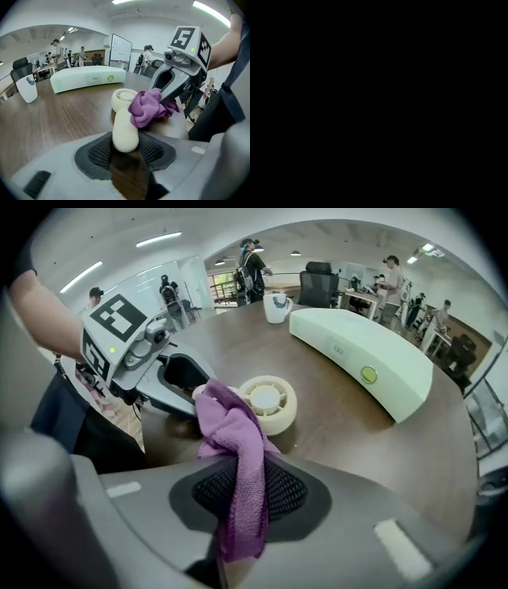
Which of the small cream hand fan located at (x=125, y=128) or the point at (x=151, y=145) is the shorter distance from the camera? The point at (x=151, y=145) is closest.
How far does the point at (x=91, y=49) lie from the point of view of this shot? 3254 millimeters, roughly.
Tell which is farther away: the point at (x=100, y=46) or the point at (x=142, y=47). The point at (x=100, y=46) is the farther one.
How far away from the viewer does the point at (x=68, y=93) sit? Roughly 194 millimeters from the viewpoint.
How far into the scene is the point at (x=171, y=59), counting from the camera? It's about 118 millimeters away.
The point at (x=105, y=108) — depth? 166 millimeters, roughly.
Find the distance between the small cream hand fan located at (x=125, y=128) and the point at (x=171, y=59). It's about 179 millimeters.
